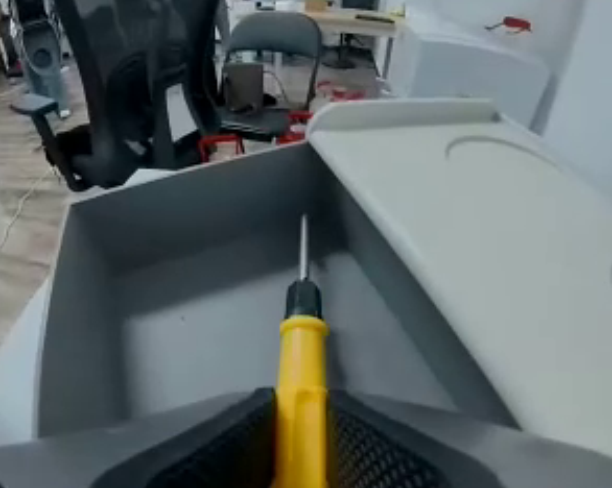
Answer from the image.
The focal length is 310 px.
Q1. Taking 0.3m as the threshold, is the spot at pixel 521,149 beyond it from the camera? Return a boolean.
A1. False

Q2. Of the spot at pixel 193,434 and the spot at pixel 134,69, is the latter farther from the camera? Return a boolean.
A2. True

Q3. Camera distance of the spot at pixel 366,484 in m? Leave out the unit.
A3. 0.079

